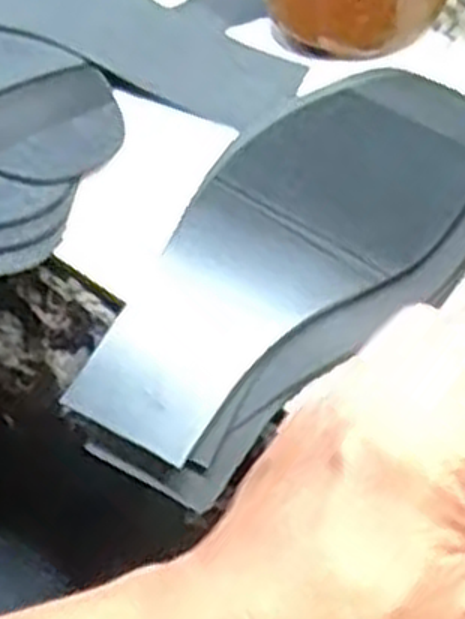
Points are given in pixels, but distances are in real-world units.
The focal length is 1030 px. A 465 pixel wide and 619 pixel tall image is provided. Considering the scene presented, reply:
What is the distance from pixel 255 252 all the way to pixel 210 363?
0.049 metres

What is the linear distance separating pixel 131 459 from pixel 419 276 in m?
0.123

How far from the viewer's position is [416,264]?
1.244 feet

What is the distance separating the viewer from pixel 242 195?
394 mm

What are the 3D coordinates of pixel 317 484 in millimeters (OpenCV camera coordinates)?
(22, 45, 266)

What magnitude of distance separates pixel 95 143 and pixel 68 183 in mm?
21

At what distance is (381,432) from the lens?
26.3cm

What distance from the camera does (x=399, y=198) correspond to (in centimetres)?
39.3

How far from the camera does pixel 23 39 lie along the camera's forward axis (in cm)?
44.4

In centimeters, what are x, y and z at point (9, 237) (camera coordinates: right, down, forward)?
(-8.2, -2.7, 39.4)

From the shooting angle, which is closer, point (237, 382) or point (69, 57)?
point (237, 382)

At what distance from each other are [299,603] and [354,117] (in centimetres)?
22.6

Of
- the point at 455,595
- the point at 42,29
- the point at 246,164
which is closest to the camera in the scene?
the point at 455,595

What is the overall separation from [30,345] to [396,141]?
0.553 feet

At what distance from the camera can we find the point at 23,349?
0.426m

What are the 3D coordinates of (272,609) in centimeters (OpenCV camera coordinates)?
(1.0, 7.4, 25.6)

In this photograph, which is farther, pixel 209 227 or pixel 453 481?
pixel 209 227

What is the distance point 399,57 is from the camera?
1.491 ft

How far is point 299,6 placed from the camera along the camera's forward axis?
440 millimetres

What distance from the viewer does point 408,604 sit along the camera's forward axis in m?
0.252

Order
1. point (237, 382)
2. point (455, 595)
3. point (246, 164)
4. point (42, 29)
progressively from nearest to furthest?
point (455, 595) < point (237, 382) < point (246, 164) < point (42, 29)
